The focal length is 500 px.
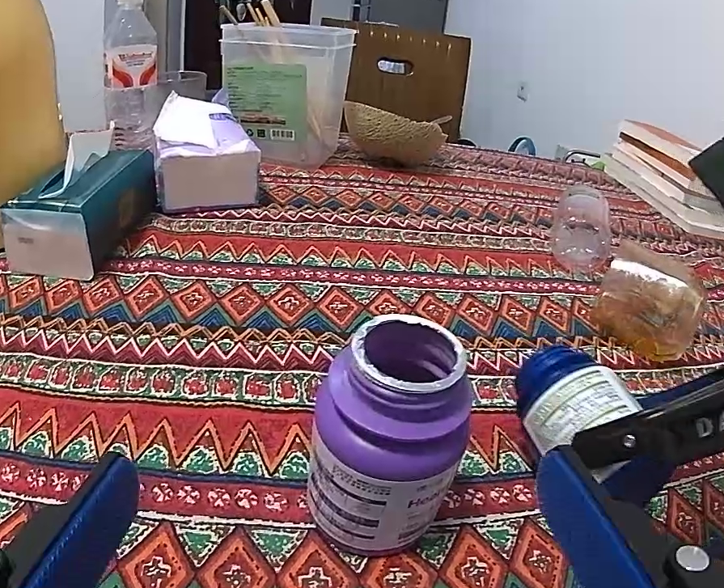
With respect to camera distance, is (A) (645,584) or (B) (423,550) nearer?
(A) (645,584)

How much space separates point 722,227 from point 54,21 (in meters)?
2.92

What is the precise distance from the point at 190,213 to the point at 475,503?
1.230 feet

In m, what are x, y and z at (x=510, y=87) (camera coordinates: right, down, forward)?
(0.688, -0.951, 2.089)

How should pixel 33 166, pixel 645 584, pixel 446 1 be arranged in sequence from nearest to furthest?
pixel 645 584 → pixel 33 166 → pixel 446 1

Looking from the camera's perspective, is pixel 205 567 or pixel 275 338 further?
pixel 275 338

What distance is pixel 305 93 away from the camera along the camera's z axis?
0.56 metres

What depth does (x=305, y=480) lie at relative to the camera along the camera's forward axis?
0.24 meters

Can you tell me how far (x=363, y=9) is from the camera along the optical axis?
2.79m

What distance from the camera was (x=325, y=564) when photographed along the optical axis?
0.20m

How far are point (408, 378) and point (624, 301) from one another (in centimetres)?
24.1

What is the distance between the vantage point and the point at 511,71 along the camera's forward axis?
2063 millimetres

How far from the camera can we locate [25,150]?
35.1 cm

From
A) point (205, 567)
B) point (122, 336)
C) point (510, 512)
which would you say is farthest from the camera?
point (122, 336)

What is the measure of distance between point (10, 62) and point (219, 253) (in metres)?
0.26

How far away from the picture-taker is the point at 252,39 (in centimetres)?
52.8

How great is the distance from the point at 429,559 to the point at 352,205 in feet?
1.27

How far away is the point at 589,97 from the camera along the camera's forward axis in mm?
1514

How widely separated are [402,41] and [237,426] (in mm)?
1199

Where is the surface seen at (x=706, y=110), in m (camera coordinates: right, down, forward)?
(0.887, -0.477, 0.989)

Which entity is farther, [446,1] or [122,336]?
[446,1]

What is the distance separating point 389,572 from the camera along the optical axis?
197 millimetres

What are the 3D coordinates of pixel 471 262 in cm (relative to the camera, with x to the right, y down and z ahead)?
(10.1, -2.9, 45.2)
